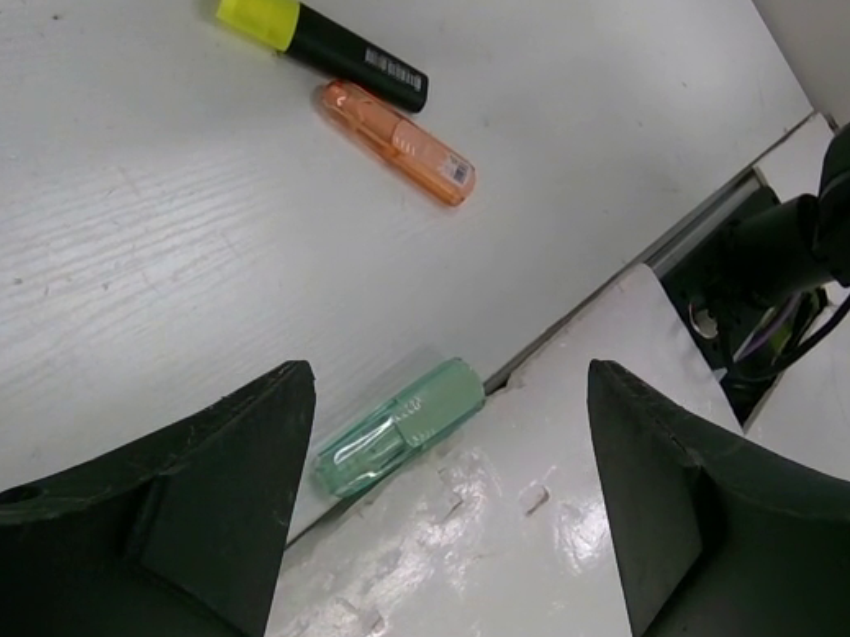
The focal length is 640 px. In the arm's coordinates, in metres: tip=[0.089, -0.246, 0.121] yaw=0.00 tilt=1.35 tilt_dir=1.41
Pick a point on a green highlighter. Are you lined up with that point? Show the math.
Green highlighter: pixel (398, 424)
Spot straight below the gripper: (278, 452)
Gap right in the image ~ 0.046 m
Gap up in the image ~ 0.014 m
Image right, in the arm's axes = (cos(yaw), sin(yaw)) = (cos(0.00), sin(0.00)) = (1.000, 0.000)
Image up, in the arm's axes = (-sin(yaw), cos(yaw)) = (0.000, 1.000)
Move = gap right * image right + gap up * image up = 0.046 * (1.000, 0.000) + 0.014 * (0.000, 1.000) = (0.046, 0.014) m
New position = tip + move = (0.089, -0.246) + (0.046, 0.014) = (0.135, -0.232) m
Length of the move = sqrt(0.046**2 + 0.014**2) = 0.048 m
Lined up (within 0.02 m)? 0.048 >= 0.02, so no
